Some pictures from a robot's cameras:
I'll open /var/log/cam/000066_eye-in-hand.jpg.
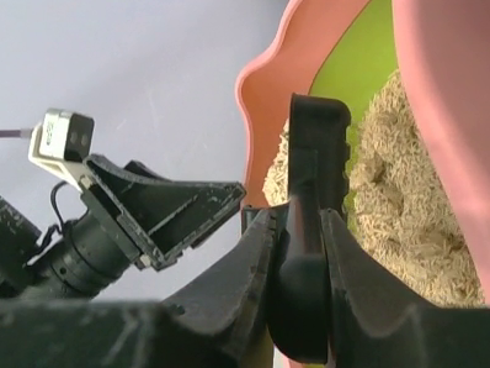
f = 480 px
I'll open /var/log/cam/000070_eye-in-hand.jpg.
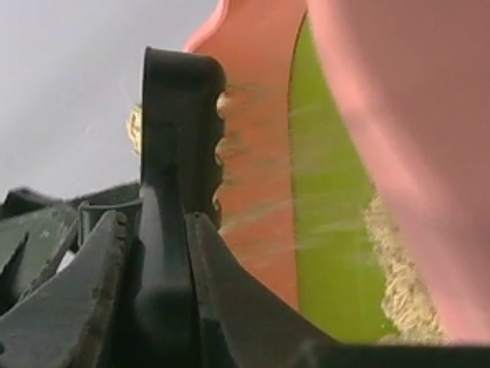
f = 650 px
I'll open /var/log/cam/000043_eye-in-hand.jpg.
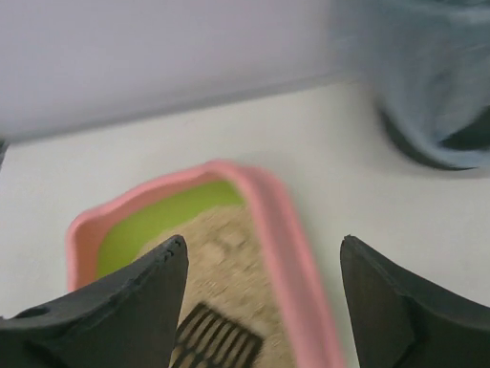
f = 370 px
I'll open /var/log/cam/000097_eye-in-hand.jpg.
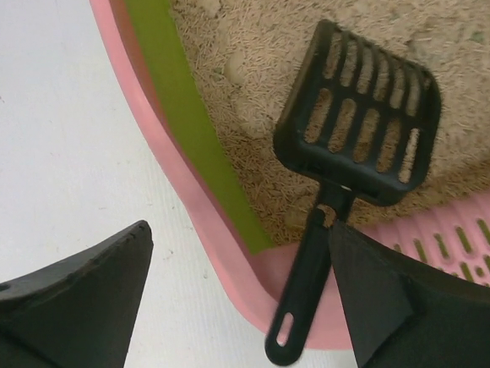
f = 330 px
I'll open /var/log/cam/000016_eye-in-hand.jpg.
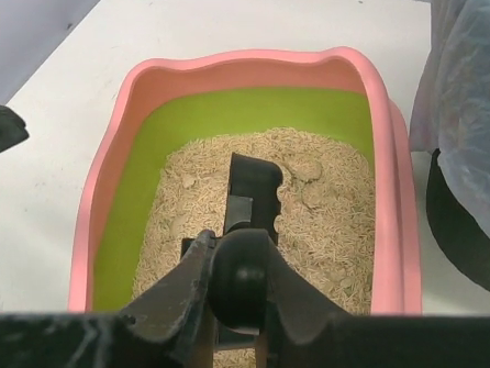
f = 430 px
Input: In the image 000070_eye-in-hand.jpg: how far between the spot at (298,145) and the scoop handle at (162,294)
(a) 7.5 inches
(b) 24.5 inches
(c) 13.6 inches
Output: (c)
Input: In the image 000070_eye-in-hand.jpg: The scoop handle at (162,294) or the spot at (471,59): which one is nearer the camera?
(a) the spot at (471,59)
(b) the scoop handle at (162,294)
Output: (b)
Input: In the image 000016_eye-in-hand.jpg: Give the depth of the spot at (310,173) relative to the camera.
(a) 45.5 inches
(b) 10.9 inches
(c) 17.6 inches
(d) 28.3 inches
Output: (c)
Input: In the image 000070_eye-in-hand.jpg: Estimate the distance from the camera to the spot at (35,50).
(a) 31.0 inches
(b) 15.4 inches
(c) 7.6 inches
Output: (a)
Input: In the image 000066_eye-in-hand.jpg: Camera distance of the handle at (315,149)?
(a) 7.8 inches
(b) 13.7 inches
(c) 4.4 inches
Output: (a)
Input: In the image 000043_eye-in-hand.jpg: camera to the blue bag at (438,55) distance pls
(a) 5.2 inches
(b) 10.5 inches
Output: (b)
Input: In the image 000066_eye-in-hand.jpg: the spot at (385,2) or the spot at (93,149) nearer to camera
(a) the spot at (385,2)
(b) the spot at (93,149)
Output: (a)
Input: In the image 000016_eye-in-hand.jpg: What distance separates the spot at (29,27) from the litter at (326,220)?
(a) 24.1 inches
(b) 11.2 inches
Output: (a)
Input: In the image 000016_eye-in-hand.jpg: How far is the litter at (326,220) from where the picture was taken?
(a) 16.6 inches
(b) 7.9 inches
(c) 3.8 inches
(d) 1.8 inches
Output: (a)
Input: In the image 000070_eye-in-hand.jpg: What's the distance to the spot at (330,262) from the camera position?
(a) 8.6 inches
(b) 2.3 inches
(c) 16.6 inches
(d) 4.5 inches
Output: (c)
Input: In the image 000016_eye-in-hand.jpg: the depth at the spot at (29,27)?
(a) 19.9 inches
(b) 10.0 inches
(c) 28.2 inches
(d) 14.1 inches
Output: (c)
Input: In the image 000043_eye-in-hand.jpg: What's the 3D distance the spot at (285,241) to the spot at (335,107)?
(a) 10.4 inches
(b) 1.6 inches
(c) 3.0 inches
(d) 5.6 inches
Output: (a)
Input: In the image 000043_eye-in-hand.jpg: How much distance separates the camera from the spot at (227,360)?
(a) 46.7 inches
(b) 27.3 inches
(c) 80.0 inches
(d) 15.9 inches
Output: (d)
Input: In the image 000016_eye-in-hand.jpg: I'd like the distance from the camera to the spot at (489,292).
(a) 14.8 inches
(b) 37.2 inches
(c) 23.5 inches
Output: (a)
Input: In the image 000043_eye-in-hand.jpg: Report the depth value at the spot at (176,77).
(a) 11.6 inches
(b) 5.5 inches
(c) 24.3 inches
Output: (c)
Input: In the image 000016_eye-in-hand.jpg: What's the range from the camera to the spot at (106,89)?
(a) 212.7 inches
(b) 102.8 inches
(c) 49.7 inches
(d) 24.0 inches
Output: (d)
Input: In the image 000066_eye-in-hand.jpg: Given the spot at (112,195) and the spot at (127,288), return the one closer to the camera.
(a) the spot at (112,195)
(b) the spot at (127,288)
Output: (a)
